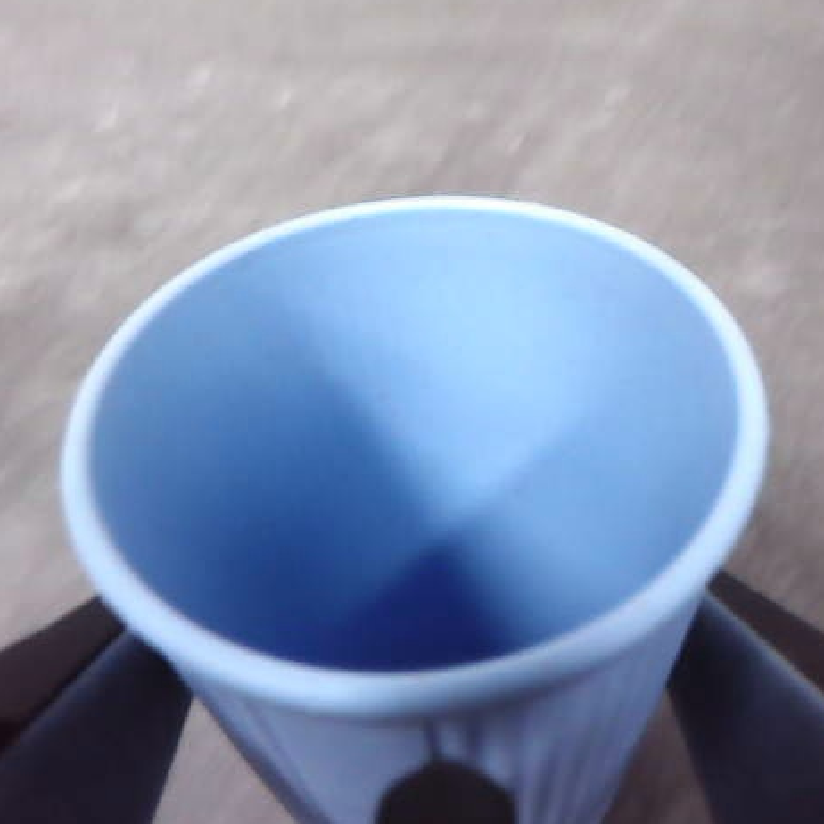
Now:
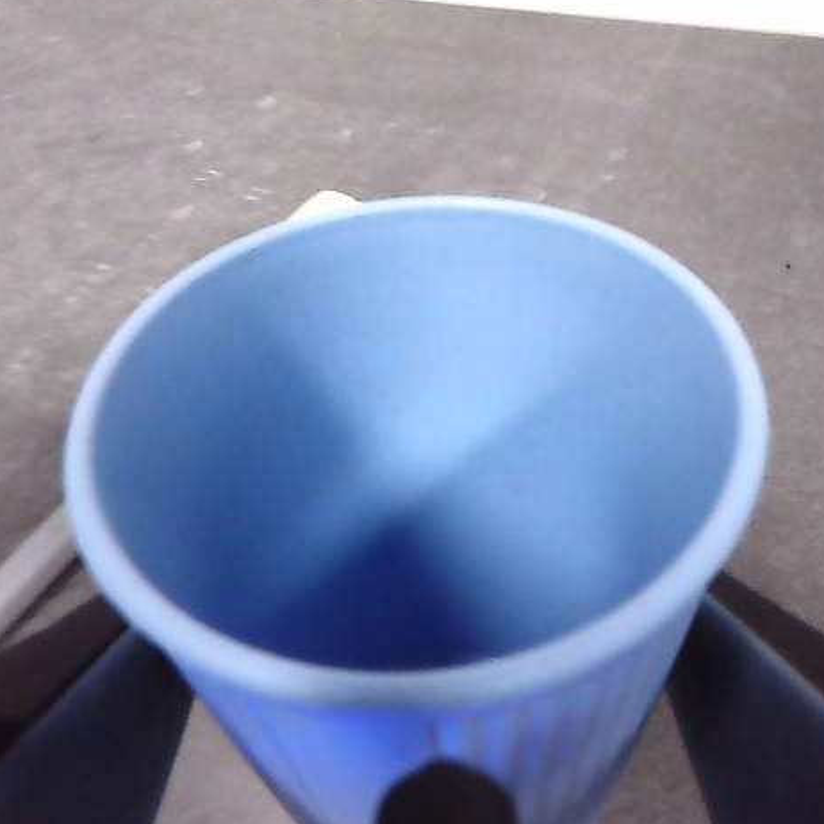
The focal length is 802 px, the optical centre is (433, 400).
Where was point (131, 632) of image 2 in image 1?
on the gripper
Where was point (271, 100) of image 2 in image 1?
[208, 67]
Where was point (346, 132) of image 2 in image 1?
[288, 92]
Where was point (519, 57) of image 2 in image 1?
[506, 5]
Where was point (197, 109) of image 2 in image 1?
[121, 81]
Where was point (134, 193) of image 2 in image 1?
[24, 170]
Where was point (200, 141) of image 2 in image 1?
[116, 113]
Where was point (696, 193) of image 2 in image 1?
[722, 127]
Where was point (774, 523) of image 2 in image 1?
out of view
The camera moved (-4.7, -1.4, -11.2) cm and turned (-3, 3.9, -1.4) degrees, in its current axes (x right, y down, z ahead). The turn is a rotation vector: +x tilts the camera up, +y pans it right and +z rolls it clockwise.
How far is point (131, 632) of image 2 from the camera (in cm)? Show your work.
Match in image 1: it moves with the camera, so can't triangulate
Estimated depth: about 9.9 cm
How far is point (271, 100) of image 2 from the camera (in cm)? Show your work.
Match in image 1: (208, 67)
Lens distortion: small
Without the rotation = (208, 67) rotated by (3, -3.9, 1.4) degrees = (151, 2)
Parallax in x = 151 - 271 = -120 px
Pixels from centre = 151 - 433 = -282 px
Depth = (focal length * move right - pixels from centre * move ahead) / parallax = (802 * (-4.7) - (-282) * (-11.2)) / (-120) = (-3769.4 - 3158.4) / (-120) = -6927.8 / (-120) = 57.7 cm
